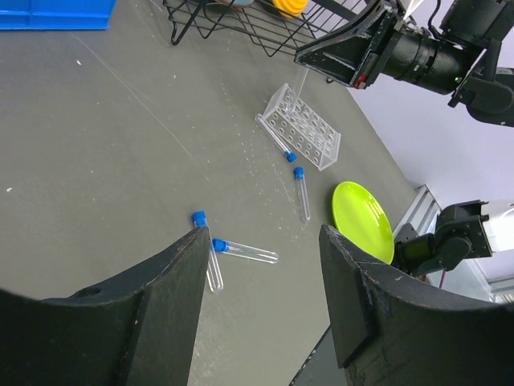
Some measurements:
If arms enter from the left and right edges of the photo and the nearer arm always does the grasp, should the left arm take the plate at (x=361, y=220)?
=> no
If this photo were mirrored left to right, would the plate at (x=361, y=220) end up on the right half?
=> no
